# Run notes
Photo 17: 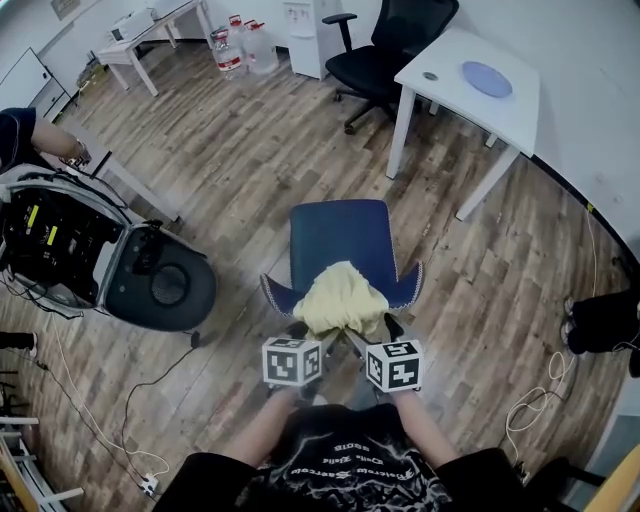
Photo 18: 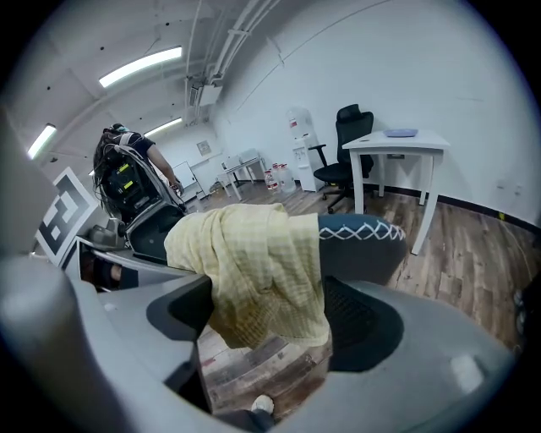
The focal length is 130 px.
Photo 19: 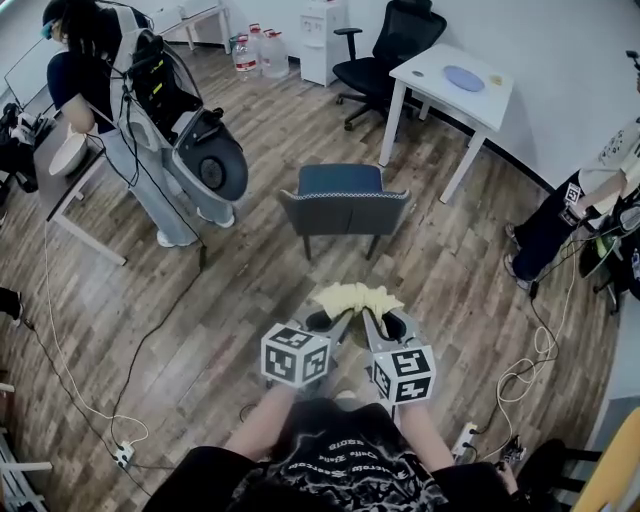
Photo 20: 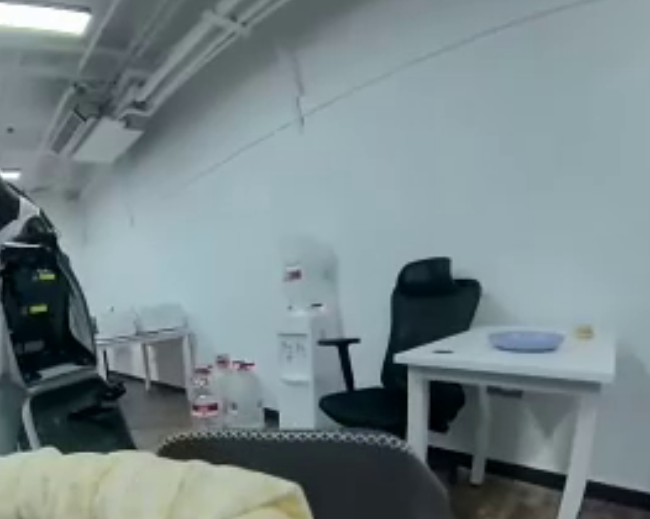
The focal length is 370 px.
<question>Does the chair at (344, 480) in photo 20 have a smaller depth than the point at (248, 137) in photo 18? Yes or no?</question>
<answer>Yes</answer>
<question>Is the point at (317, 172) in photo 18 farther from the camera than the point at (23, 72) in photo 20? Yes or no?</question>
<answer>No</answer>
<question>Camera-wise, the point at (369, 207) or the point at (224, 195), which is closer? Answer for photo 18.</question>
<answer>The point at (369, 207)</answer>
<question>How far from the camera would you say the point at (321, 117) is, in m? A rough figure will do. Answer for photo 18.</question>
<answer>1.4 m</answer>
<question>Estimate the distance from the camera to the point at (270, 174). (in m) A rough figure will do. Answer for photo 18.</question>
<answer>2.2 m</answer>
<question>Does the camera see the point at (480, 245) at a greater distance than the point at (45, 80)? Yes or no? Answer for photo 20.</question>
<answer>No</answer>
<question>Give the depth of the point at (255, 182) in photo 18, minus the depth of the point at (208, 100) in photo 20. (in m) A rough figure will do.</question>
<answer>0.7 m</answer>
